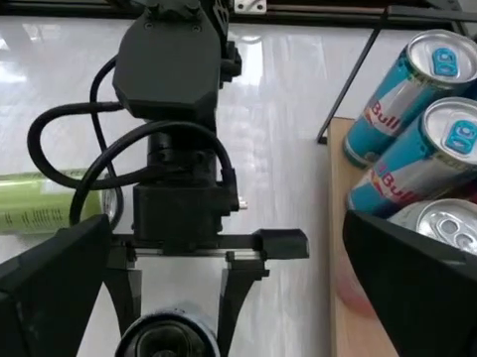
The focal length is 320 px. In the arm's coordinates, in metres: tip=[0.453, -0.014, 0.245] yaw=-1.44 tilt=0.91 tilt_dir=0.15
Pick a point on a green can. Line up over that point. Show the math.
Green can: pixel (25, 201)
Going straight down, the gripper lands at: (211, 326)
Gap right in the picture ≈ -0.181 m
Gap up in the picture ≈ 0.103 m
Picture right, in the arm's axes = (cos(yaw), sin(yaw)) = (cos(-1.44), sin(-1.44)) = (0.130, -0.991)
Picture up, in the arm's axes = (-sin(yaw), cos(yaw)) = (0.991, 0.130)
Move = gap right * picture right + gap up * picture up = -0.181 * (0.130, -0.991) + 0.103 * (0.991, 0.130) = (0.079, 0.193) m
Target = tip + move = (0.453, -0.014) + (0.079, 0.193) = (0.532, 0.179) m
Length of the move = sqrt(0.079^2 + 0.193^2) = 0.209 m
Lined up before moving (within 0.02 m)? 0.209 >= 0.02, so no
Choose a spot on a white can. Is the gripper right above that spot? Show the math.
White can: pixel (456, 222)
Going straight down, the gripper lands at: (211, 326)
Gap right in the picture ≈ 0.142 m
Gap up in the picture ≈ 0.035 m
Picture right, in the arm's axes = (cos(yaw), sin(yaw)) = (cos(-1.44), sin(-1.44)) = (0.130, -0.991)
Picture up, in the arm's axes = (-sin(yaw), cos(yaw)) = (0.991, 0.130)
Move = gap right * picture right + gap up * picture up = 0.142 * (0.130, -0.991) + 0.035 * (0.991, 0.130) = (0.053, -0.136) m
Target = tip + move = (0.453, -0.014) + (0.053, -0.136) = (0.506, -0.150) m
Length of the move = sqrt(0.053^2 + (-0.136)^2) = 0.146 m
Lined up (within 0.02 m)? 0.146 >= 0.02, so no
